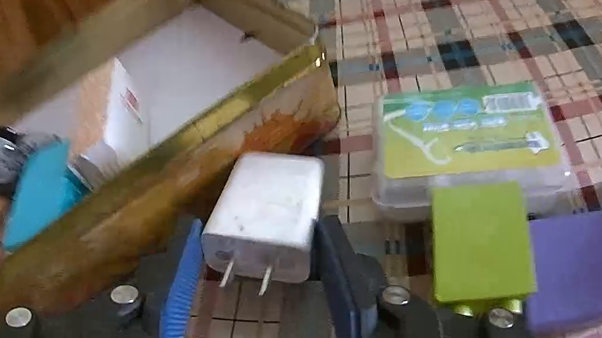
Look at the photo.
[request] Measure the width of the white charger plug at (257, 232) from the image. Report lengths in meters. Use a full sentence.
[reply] Measured across, the white charger plug at (257, 232) comes to 0.033 m.
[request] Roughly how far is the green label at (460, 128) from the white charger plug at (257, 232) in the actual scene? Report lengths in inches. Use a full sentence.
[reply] A string stretched from the green label at (460, 128) to the white charger plug at (257, 232) would measure 3.3 in.
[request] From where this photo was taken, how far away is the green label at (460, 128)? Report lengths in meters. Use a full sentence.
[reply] The green label at (460, 128) sits 0.122 m from the camera.
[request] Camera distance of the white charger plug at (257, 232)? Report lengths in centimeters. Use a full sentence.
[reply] The white charger plug at (257, 232) sits 10.8 cm from the camera.
